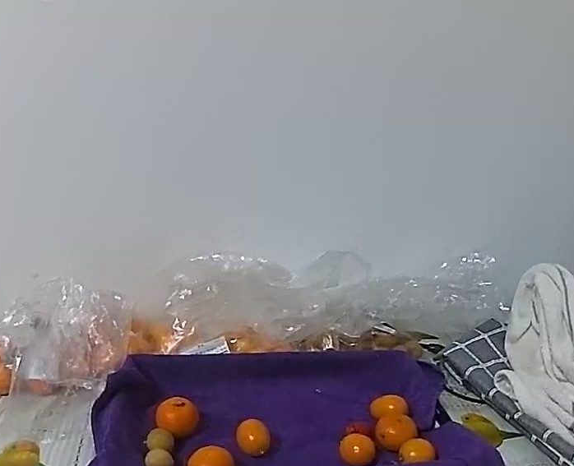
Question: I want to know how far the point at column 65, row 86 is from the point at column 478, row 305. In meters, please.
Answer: 0.576 m.

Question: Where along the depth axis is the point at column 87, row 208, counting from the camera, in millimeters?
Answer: 621 mm.

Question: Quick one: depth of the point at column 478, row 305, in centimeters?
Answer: 59.3 cm.

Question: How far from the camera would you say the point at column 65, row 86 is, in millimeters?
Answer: 579 mm.

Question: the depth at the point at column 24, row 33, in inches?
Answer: 21.7 in.

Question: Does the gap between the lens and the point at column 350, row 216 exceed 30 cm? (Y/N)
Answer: Y.

